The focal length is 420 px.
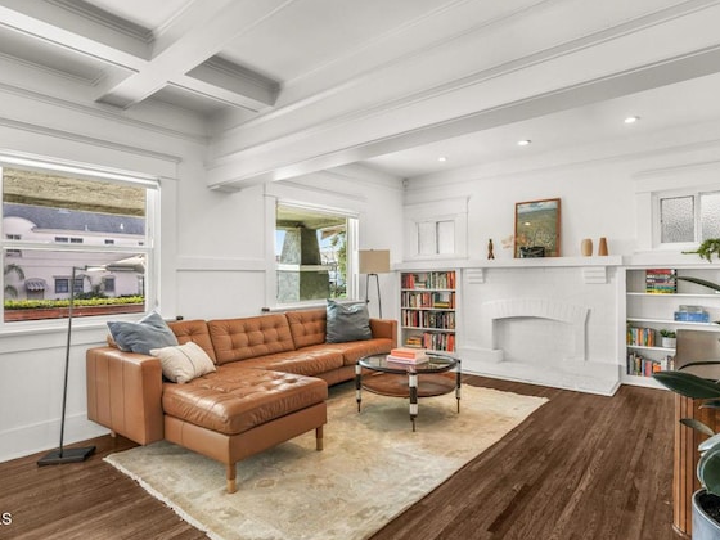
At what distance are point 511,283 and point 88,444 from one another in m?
4.71

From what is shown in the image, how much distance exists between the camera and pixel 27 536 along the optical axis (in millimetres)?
2070

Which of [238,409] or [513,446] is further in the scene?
[513,446]

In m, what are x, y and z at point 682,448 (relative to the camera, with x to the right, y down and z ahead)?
(1.59, 0.88, 2.06)

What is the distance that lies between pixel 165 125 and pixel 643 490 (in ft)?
14.7

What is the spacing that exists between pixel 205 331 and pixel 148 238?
0.98 metres

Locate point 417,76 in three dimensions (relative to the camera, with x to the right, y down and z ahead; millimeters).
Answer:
(359, -1208, 2638)

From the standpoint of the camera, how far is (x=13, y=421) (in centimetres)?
302

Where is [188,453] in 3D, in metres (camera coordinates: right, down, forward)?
(-1.18, 1.27, 2.95)

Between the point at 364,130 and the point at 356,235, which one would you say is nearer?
the point at 364,130

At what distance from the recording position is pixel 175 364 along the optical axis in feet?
9.81

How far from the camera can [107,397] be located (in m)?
3.06

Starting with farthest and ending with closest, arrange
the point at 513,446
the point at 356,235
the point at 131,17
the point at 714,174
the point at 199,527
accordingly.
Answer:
the point at 356,235, the point at 714,174, the point at 513,446, the point at 131,17, the point at 199,527

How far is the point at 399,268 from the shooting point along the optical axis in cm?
633

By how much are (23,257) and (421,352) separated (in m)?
3.18

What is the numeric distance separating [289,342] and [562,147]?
3954 millimetres

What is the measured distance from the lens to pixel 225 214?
172 inches

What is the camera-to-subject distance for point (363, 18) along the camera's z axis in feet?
8.35

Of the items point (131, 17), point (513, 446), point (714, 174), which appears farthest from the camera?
point (714, 174)

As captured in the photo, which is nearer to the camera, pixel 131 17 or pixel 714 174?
pixel 131 17

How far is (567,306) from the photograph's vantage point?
4.98m

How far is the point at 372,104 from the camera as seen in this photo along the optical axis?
9.37 feet

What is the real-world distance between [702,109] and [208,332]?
5.05 meters
